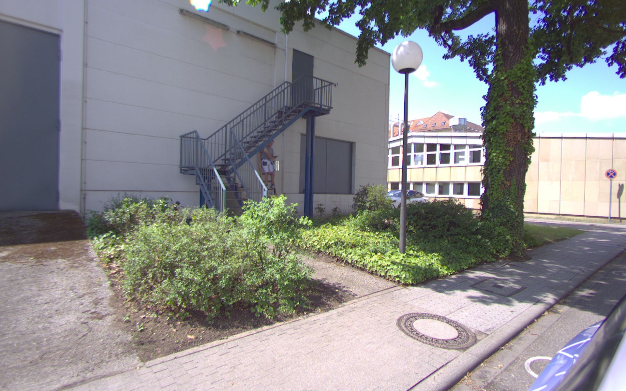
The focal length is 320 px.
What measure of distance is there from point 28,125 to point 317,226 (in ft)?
23.8

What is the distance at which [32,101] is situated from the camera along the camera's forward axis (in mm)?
7572

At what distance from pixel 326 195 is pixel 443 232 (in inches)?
269

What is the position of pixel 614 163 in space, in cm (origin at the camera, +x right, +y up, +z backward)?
(1797, 159, -1906)

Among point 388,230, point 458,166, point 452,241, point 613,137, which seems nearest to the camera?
point 452,241

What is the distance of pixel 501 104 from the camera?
23.6 feet

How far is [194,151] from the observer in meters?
9.88

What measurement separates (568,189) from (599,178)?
1579 mm

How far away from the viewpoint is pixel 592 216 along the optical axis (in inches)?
780

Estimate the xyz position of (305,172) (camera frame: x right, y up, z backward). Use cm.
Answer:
(-10, 67, -1190)

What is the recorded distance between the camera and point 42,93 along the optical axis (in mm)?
7705

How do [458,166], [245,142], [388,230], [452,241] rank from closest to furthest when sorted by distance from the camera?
1. [452,241]
2. [388,230]
3. [245,142]
4. [458,166]

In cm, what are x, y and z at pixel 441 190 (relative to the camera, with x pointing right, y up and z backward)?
(1169, 14, -2855)

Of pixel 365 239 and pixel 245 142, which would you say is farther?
pixel 245 142

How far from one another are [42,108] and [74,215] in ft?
9.19

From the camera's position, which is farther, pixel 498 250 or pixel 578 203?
pixel 578 203

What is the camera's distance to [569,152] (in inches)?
814

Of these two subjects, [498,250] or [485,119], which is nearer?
[498,250]

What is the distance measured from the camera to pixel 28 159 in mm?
7565

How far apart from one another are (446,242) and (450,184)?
2183 centimetres

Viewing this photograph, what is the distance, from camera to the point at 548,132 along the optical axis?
844 inches

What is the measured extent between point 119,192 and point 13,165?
221cm

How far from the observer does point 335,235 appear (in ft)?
21.8
